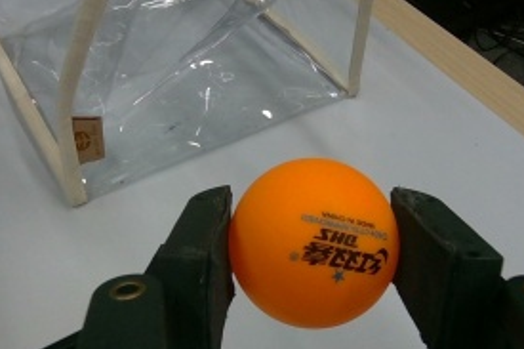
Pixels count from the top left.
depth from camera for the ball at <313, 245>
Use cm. About 6.8 centimetres.
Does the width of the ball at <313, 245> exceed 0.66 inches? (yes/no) Yes.
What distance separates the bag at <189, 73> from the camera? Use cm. About 36.2 centimetres.
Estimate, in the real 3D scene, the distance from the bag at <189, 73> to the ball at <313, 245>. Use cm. About 32.7 centimetres.
